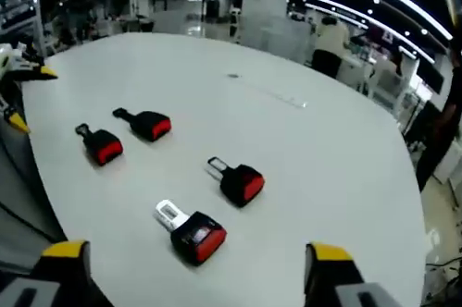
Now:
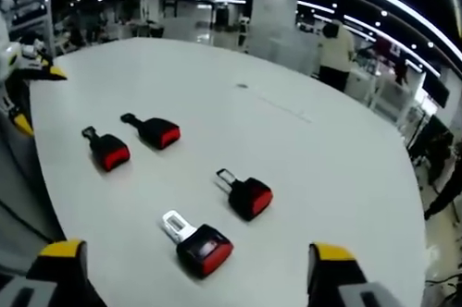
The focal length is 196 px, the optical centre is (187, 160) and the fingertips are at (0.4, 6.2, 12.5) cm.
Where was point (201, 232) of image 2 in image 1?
[194, 219]
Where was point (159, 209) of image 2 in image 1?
[153, 199]
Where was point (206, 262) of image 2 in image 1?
[200, 249]
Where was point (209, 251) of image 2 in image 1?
[203, 237]
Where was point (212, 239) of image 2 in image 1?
[205, 226]
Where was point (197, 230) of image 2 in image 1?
[190, 218]
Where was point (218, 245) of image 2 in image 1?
[210, 231]
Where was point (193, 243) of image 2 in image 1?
[187, 231]
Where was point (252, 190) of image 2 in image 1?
[243, 176]
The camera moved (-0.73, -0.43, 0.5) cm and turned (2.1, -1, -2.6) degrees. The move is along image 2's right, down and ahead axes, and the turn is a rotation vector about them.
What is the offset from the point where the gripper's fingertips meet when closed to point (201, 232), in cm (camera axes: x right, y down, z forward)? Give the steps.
Same point in image 1: (194, 219)
Lens distortion: small
Corrected for the turn = (194, 219) rotated by (-2.1, 1, 2.6) degrees = (195, 227)
Disparity in x = 195 - 201 = -6 px, too small to triangulate
Depth ≈ 20.5 cm
Right of the camera ≈ 1.5 cm
Down from the camera ≈ 8.0 cm
Offset = (right, down, depth) - fingertips = (1.5, 8.0, 20.5) - (0.4, 6.2, 12.5) = (1.1, 1.8, 8.0) cm
Between the fingers? no
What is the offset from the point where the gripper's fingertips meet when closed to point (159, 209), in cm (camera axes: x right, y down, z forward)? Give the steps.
Same point in image 1: (153, 199)
Lens distortion: small
Corrected for the turn = (153, 199) rotated by (-2.1, 1, 2.6) degrees = (154, 205)
Disparity in x = 154 - 159 = -5 px, too small to triangulate
Depth ≈ 25.4 cm
Right of the camera ≈ -3.7 cm
Down from the camera ≈ 6.6 cm
Offset = (right, down, depth) - fingertips = (-3.7, 6.6, 25.4) - (0.4, 6.2, 12.5) = (-4.1, 0.4, 12.9) cm
Between the fingers? no
